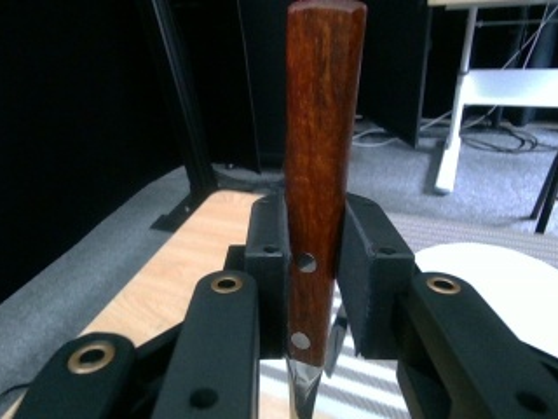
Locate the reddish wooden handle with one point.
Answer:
(323,131)
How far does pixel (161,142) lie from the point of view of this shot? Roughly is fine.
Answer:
1.6m
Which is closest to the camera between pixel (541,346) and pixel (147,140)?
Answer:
pixel (541,346)
